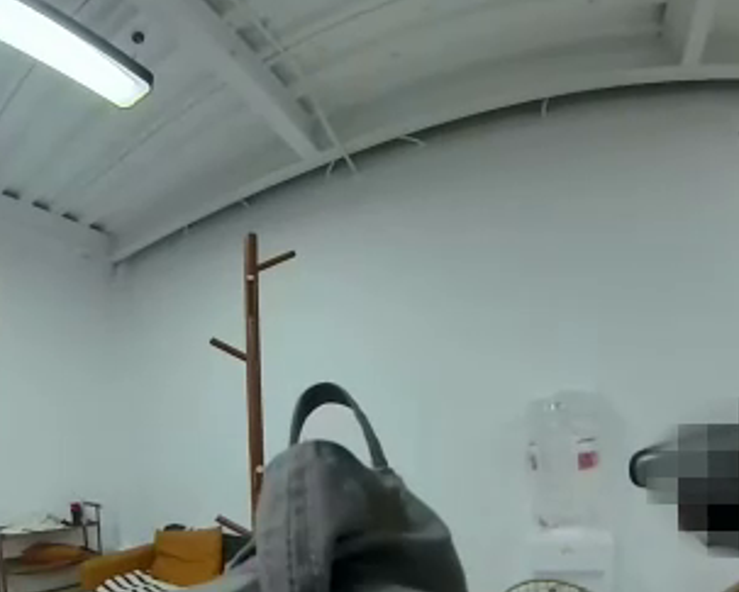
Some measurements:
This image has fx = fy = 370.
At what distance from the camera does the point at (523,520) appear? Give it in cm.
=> 127 cm
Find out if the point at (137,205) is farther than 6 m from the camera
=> nope
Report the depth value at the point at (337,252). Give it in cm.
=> 201 cm
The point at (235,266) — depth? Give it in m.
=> 2.24 m
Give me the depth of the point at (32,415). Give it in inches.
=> 67 in
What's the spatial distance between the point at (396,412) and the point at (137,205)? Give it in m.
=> 2.28 m
